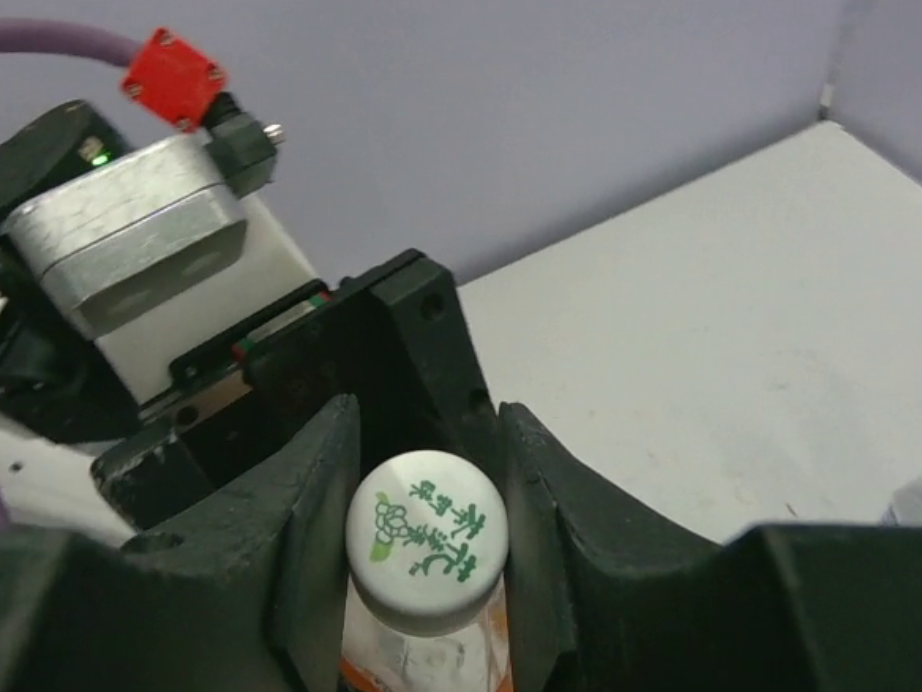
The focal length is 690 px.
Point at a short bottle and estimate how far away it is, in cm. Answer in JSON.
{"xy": [425, 523], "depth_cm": 11.8}
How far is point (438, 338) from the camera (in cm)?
19.2
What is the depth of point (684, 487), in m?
0.617
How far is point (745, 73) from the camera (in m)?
0.769
